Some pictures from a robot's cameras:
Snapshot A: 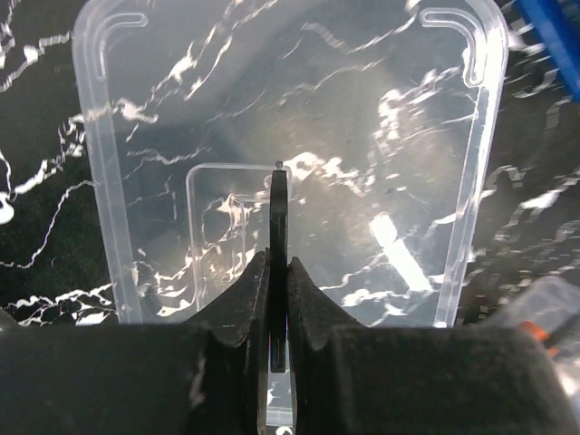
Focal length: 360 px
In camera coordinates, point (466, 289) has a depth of 279 millimetres.
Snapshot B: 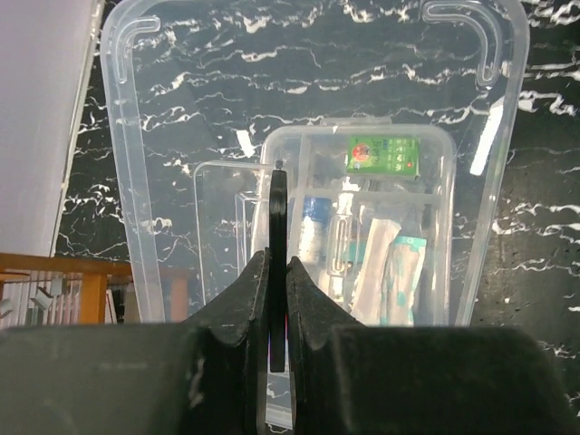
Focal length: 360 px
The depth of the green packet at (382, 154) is 289 millimetres.
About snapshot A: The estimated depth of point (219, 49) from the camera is 205 millimetres.
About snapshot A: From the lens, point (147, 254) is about 227 millimetres away.
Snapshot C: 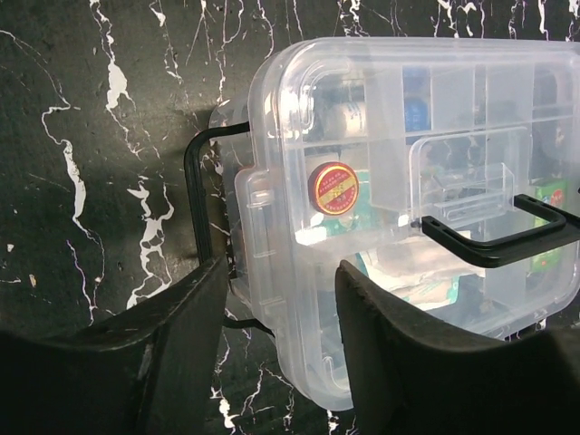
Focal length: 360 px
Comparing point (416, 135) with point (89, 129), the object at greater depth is point (89, 129).
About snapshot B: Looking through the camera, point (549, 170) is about 363 millimetres away.
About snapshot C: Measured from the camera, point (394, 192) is 163 millimetres away.
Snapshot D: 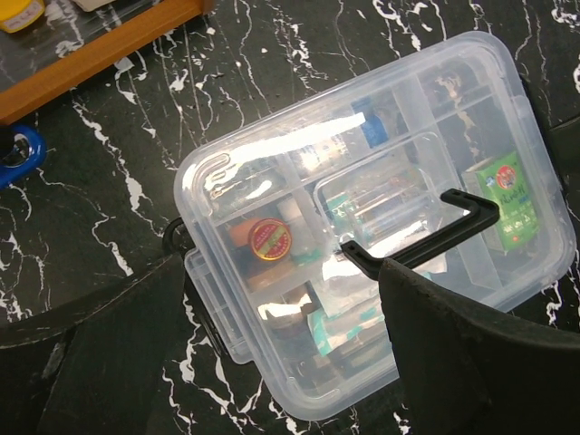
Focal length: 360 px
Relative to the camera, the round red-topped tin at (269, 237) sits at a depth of 191 millimetres.
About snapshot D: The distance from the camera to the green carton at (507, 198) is 219 millimetres.
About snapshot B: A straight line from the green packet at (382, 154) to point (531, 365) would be 271 millimetres long.
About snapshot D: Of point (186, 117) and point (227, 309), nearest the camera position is point (227, 309).
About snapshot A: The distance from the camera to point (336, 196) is 240 millimetres.
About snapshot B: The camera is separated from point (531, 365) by 32 millimetres.
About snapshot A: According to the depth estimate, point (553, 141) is 260 millimetres from the camera.
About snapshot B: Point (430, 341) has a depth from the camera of 33 millimetres.
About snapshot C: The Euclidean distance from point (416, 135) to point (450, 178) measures 31 millimetres.
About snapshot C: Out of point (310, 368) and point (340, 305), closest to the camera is point (340, 305).
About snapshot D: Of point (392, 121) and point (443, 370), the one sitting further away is point (392, 121).
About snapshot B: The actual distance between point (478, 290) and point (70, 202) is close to 567 millimetres.
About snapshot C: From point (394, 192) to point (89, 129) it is 188 millimetres.
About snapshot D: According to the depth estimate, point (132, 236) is 299 millimetres from the camera.
